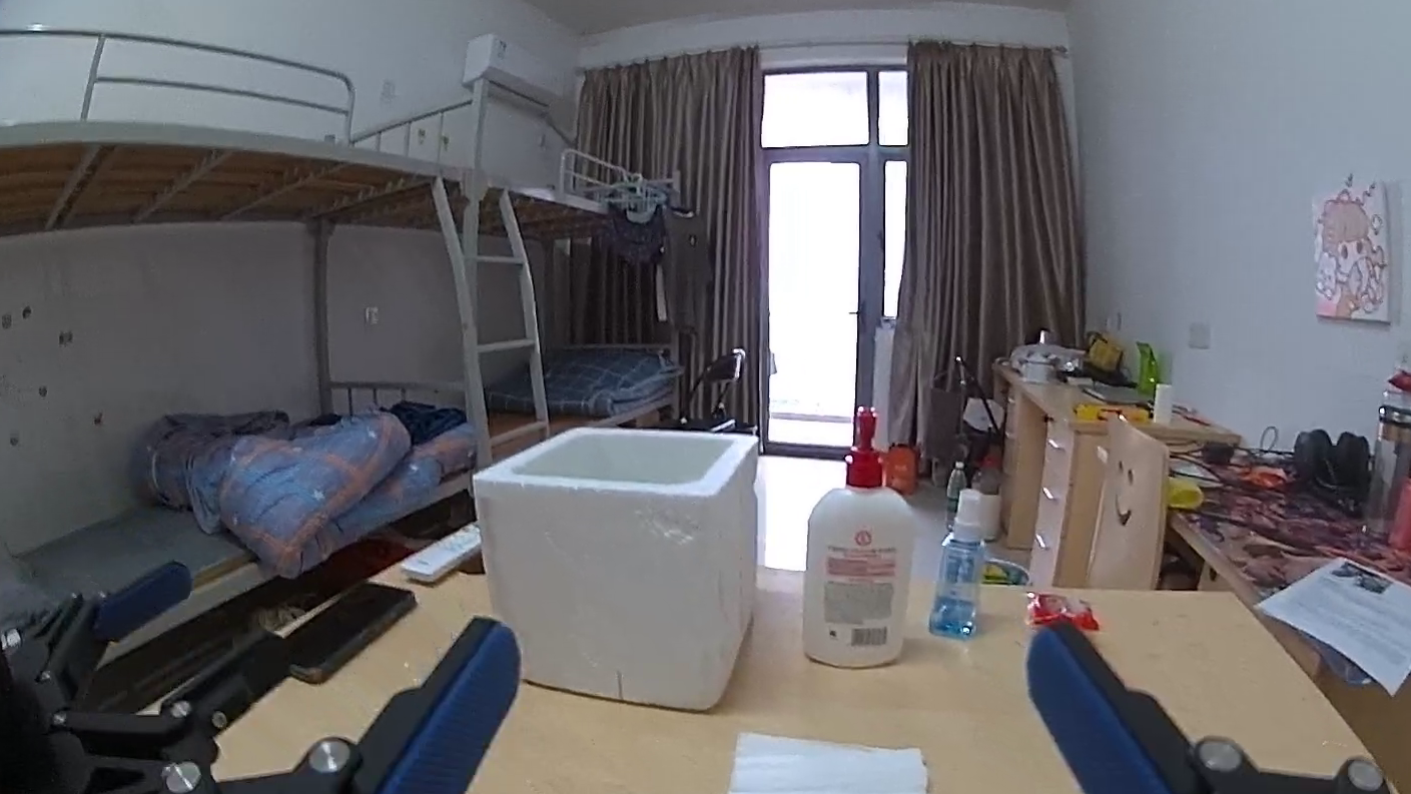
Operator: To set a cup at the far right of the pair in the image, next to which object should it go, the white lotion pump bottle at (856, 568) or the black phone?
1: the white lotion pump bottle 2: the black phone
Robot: 1: the white lotion pump bottle
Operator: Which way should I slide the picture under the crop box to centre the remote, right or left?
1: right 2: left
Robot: 1: right
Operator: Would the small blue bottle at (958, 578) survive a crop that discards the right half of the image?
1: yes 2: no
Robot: 2: no
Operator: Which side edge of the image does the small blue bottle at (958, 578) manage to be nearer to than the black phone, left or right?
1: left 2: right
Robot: 2: right
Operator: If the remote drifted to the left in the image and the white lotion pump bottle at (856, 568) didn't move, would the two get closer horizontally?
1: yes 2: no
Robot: 2: no
